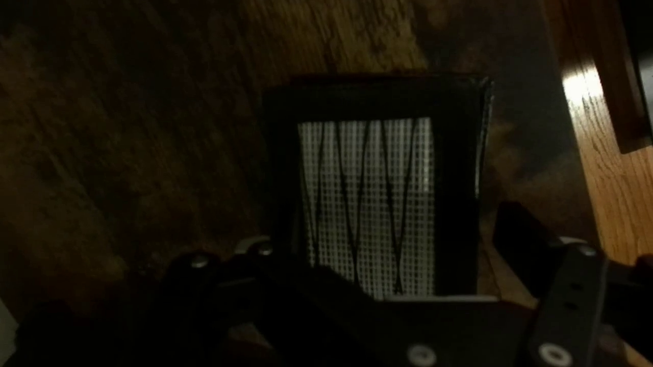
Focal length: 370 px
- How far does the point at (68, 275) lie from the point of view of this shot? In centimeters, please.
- About 23.4 cm
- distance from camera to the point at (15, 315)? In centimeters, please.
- About 25.1 cm
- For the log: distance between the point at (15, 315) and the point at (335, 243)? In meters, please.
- About 0.236 m
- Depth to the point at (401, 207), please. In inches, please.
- About 6.2 in
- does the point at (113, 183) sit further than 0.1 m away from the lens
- Yep
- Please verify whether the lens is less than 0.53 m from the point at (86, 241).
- Yep
